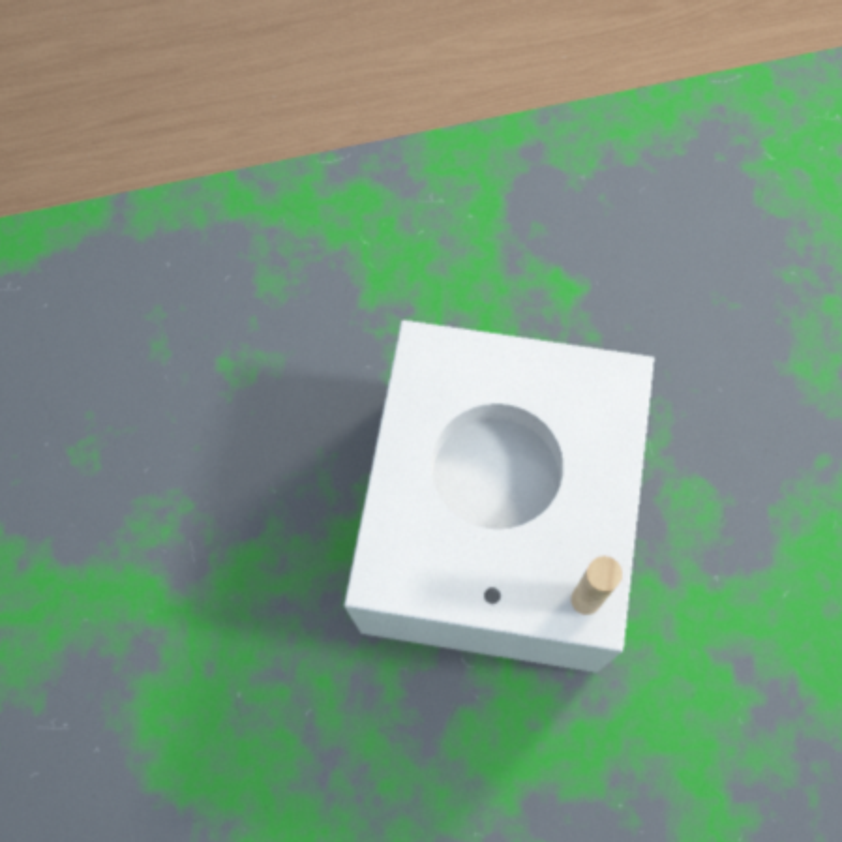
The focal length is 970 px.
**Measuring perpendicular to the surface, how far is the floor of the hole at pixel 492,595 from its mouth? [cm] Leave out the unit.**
0.6

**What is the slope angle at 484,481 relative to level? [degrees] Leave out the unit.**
0

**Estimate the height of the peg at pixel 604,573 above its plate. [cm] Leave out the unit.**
3.8

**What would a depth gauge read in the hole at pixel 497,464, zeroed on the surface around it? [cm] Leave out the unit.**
1.4

